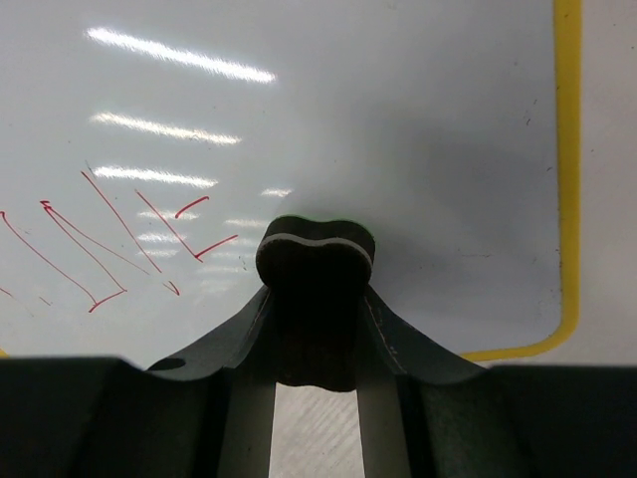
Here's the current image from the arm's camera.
Input: how far away is the black bow-shaped eraser block at (x=317, y=261) from pixel (x=302, y=50)
Output: 6.9 centimeters
Input: Guess how far the black bow-shaped eraser block at (x=317, y=261) is from the lens.
Output: 13.7 centimeters
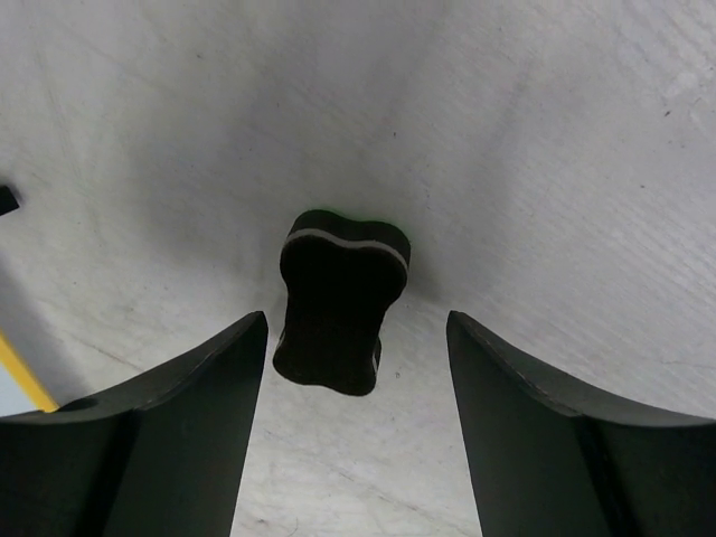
Input: how far away is pixel (x=575, y=201) from the small black bow-shaped eraser block at (x=339, y=302)
Output: 8.1 centimeters
Input: Guess how far pixel (x=258, y=402) is from the lens.
Output: 22.4 centimeters
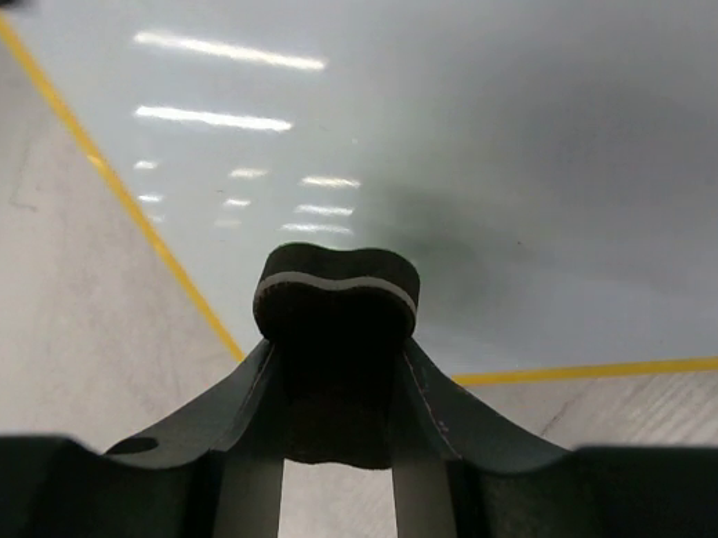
Input: how far away is pixel (x=163, y=308) from the black bow-shaped block at (x=338, y=304)
Output: 21.7 centimeters
Input: Guess how far the black bow-shaped block at (x=338, y=304) is from the lens.
Output: 13.4 centimeters
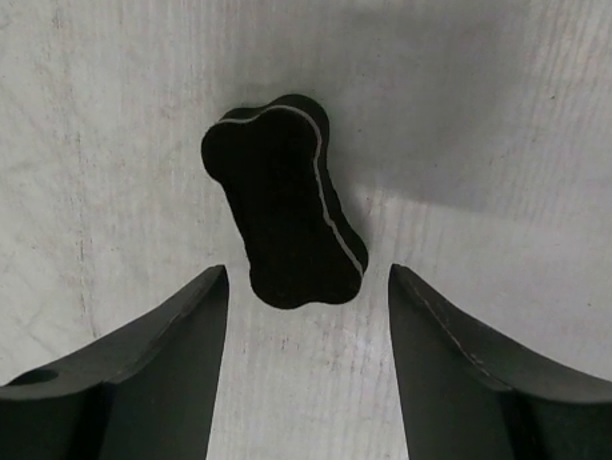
Input: how far away is pixel (x=295, y=444) from pixel (x=231, y=112)
Output: 16.2 centimeters
Input: Guess how far pixel (x=436, y=287) is from the lens.
Output: 18.7 centimeters
